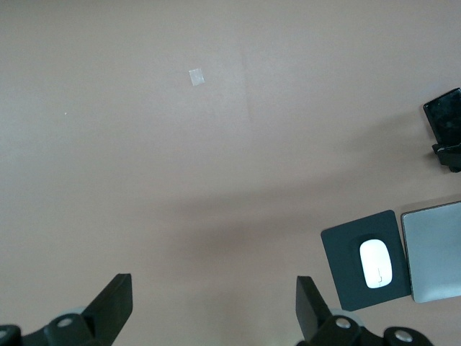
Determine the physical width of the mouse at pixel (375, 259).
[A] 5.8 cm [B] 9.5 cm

A

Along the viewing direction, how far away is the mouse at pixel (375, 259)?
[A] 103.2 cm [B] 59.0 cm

B

